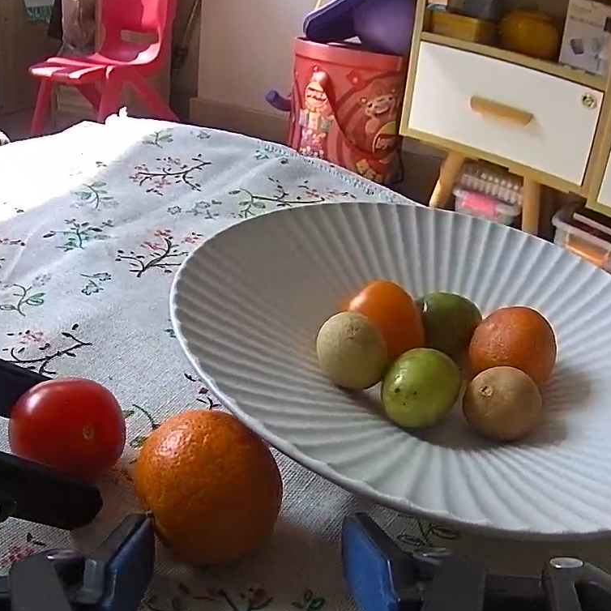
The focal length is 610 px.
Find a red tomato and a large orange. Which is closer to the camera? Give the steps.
Red tomato: pixel (69, 425), depth ≈ 16.9 cm
Large orange: pixel (208, 480), depth ≈ 14.6 cm
Comparison: 14.6 < 16.9
Closer to the camera: large orange
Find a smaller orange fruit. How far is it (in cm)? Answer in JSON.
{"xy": [514, 338], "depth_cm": 20.8}
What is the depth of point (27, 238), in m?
0.315
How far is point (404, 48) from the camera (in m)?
1.028
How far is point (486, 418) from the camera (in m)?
0.196
